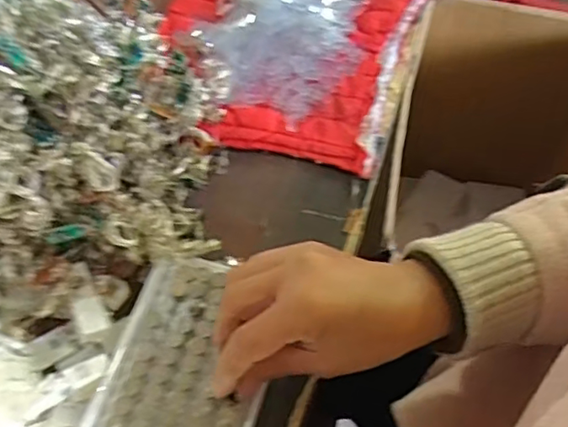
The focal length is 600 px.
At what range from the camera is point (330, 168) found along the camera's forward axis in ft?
1.577

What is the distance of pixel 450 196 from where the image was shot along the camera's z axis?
3.949 feet

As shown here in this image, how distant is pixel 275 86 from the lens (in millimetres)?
516

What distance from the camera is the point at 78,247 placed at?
0.403 metres

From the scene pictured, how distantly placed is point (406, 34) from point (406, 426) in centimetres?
33.8

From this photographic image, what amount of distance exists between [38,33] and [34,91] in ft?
0.183

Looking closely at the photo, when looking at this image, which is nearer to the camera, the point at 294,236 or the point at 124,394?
the point at 124,394

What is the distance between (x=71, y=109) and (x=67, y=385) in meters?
0.178

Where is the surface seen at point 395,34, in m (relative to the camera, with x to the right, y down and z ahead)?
(0.102, -0.162, 0.548)

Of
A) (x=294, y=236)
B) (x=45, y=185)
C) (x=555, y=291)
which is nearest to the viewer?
(x=555, y=291)

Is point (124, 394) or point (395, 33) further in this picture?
point (395, 33)

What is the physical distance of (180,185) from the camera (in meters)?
0.447

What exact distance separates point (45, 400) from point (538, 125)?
3.313ft

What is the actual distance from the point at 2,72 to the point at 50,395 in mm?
200

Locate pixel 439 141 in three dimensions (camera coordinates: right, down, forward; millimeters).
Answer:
(305, -139, 1173)

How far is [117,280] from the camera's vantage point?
412mm

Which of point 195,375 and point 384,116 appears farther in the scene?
point 384,116

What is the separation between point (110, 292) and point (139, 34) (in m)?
0.240

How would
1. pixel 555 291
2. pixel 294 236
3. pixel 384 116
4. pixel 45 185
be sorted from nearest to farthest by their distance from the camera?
pixel 555 291 → pixel 45 185 → pixel 294 236 → pixel 384 116

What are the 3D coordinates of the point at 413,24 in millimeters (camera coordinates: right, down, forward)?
(120, -174, 557)

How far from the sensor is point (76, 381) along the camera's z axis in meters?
0.358

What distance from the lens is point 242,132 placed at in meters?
0.489

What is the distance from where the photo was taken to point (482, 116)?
110.6cm
